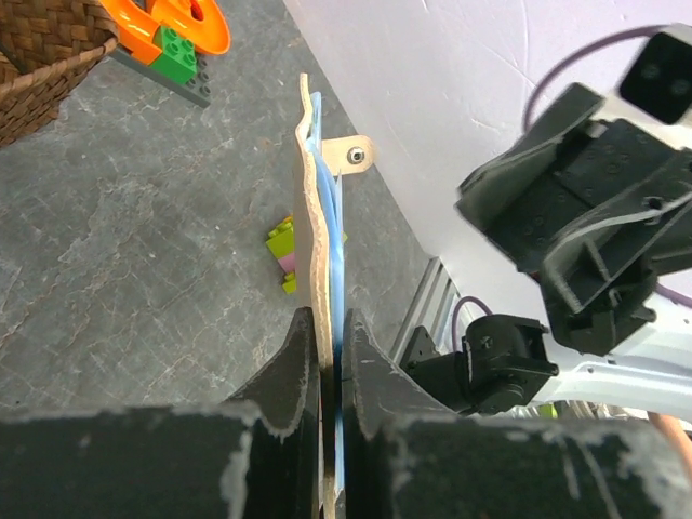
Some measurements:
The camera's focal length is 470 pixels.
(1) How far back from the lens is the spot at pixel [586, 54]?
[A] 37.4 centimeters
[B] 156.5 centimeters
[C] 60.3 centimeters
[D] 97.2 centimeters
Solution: [C] 60.3 centimeters
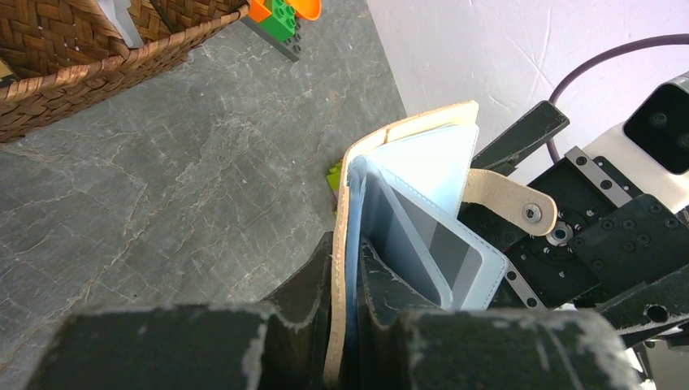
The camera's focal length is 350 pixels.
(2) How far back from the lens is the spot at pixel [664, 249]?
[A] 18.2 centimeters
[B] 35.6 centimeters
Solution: [A] 18.2 centimeters
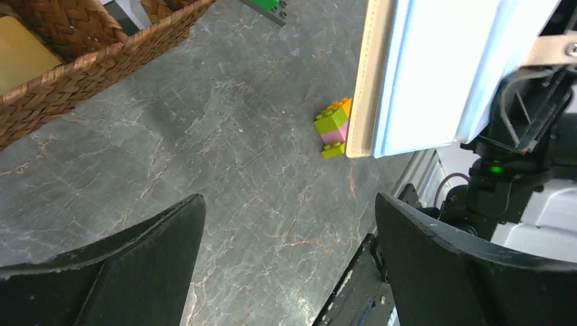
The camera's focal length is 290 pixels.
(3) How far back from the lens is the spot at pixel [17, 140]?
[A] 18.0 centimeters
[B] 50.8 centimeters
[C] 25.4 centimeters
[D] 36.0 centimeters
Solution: [A] 18.0 centimeters
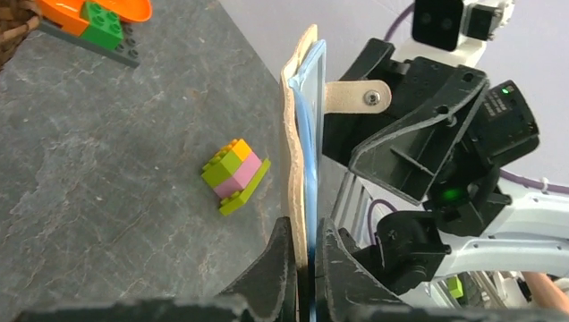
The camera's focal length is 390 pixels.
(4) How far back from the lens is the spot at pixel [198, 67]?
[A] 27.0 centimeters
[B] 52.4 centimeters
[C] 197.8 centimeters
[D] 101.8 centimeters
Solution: [B] 52.4 centimeters
